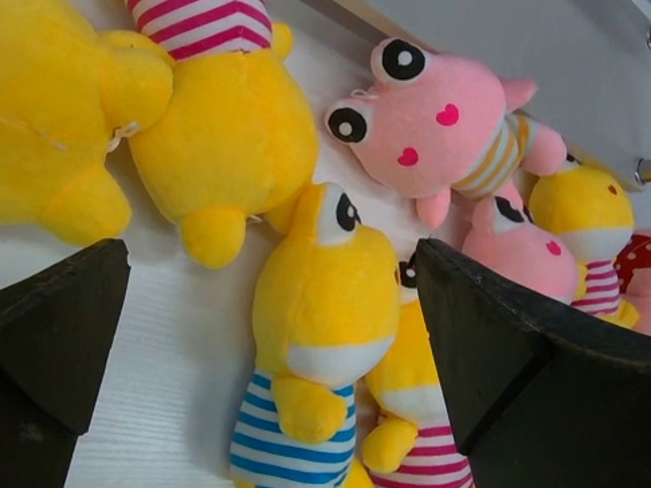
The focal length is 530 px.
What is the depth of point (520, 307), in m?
0.09
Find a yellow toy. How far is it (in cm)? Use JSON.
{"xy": [228, 155], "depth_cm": 26.4}
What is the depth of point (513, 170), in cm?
43.3
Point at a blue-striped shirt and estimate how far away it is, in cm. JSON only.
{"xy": [291, 471], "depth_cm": 28.7}
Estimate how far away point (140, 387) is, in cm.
31.0
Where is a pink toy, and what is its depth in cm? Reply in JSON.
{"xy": [435, 129], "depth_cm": 34.9}
